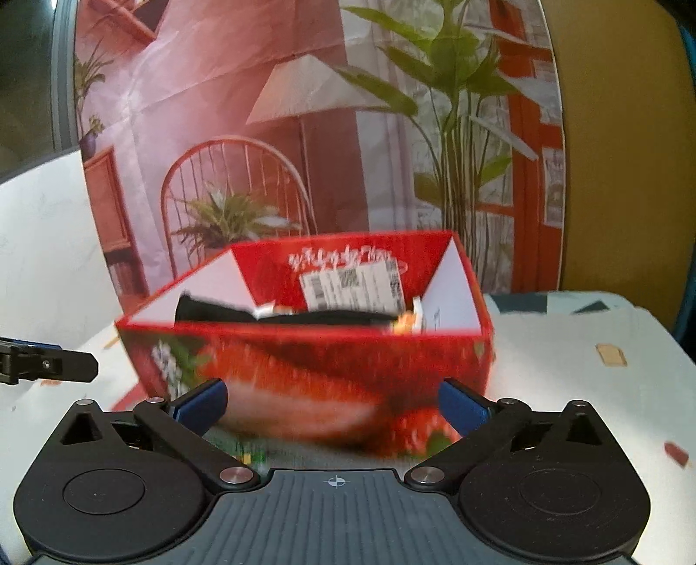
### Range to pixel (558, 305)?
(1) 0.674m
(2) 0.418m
(2)

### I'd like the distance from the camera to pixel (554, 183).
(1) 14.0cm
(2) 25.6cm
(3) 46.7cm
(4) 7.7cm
(3)

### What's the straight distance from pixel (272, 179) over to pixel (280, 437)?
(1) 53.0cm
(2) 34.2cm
(1)

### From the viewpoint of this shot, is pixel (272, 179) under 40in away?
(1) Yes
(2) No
(1)

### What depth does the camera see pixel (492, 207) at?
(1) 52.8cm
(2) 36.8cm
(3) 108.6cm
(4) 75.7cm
(1)

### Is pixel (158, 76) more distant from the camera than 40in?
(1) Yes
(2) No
(2)

